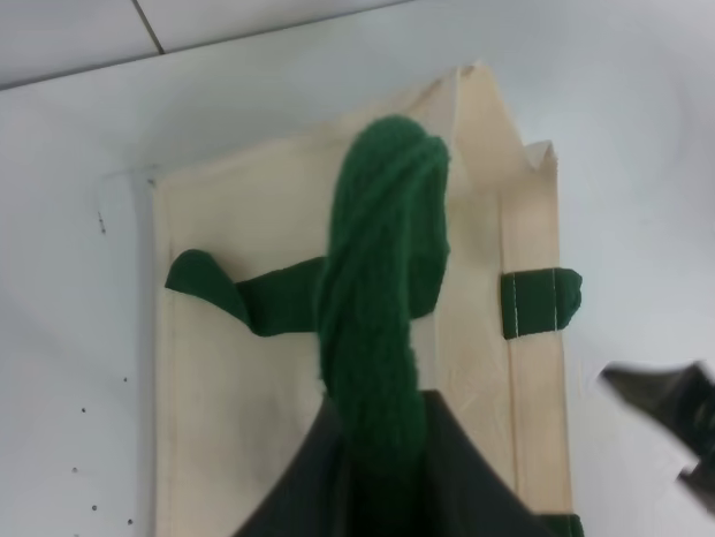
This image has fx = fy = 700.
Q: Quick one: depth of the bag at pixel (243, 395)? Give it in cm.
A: Roughly 44.2 centimetres.
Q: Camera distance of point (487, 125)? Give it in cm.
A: I'd estimate 43.7 centimetres.
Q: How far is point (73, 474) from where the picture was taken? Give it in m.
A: It's roughly 0.444 metres from the lens.
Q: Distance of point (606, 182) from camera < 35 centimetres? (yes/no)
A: No
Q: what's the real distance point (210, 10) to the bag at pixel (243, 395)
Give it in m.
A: Close to 0.248 metres.
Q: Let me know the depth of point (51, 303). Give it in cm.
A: It's 46.2 centimetres away.
